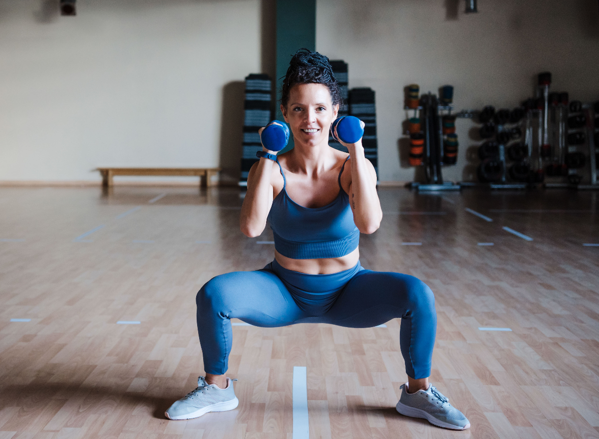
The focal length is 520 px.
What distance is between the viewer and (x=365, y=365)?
1.99 meters

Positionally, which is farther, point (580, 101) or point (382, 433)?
point (580, 101)

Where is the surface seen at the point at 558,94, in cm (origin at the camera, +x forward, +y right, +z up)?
(812, 407, 197)

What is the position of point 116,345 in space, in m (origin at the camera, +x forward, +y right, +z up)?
(2.17, -0.77, -0.53)

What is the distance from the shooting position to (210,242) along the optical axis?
422 cm

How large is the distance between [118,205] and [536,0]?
7162 millimetres

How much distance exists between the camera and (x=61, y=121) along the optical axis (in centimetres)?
855

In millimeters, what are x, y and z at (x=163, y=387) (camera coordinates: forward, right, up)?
(1814, -478, -591)

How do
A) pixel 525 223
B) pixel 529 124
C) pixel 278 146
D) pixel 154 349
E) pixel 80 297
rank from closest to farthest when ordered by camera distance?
pixel 278 146 < pixel 154 349 < pixel 80 297 < pixel 525 223 < pixel 529 124

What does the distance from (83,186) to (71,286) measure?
240 inches

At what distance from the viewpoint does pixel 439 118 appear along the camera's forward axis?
8.24m

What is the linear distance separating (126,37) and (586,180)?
26.0 ft

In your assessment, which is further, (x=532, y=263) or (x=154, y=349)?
(x=532, y=263)

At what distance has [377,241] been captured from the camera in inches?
169

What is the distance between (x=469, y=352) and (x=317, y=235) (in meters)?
0.94

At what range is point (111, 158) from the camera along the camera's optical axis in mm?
8664

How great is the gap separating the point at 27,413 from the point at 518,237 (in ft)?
12.9

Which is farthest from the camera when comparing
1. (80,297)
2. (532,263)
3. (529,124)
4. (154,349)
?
(529,124)

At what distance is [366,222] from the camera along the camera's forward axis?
155 cm

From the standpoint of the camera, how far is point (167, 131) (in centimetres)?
860

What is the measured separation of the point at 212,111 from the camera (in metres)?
8.58

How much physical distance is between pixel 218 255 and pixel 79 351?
1704 millimetres
